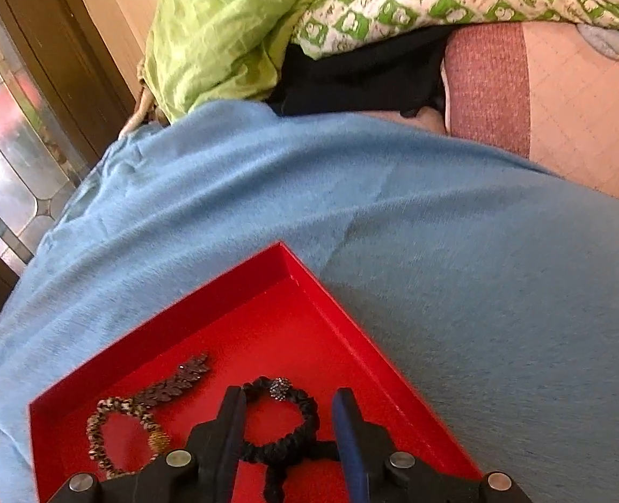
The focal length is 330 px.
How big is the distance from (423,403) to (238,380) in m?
0.12

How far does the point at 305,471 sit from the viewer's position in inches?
5.64

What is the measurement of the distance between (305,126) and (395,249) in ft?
0.65

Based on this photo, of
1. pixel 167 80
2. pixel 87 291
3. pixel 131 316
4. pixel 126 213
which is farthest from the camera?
pixel 167 80

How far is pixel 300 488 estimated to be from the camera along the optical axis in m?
0.14

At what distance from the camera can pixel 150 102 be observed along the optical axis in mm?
539

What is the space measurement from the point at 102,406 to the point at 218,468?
0.15 m

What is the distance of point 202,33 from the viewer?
369mm

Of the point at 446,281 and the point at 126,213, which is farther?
the point at 126,213

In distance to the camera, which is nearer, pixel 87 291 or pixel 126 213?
pixel 87 291

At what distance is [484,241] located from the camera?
0.780ft

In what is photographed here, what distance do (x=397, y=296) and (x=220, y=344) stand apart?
0.410 feet

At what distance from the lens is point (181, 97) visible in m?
0.43

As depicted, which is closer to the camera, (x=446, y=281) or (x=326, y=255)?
(x=446, y=281)

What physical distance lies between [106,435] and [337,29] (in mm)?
484

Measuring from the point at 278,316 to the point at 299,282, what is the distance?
0.03m

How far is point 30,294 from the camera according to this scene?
307 millimetres

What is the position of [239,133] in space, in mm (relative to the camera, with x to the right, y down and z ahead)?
(-88, -158, 409)

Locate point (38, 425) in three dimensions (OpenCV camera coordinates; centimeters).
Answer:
(-20.2, 11.9, 15.6)

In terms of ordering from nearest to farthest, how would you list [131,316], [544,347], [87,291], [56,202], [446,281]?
[544,347]
[446,281]
[131,316]
[87,291]
[56,202]

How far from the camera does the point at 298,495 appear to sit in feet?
0.44

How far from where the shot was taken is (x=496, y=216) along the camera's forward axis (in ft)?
0.84

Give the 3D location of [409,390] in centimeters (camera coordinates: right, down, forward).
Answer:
(4.7, 6.2, 13.6)
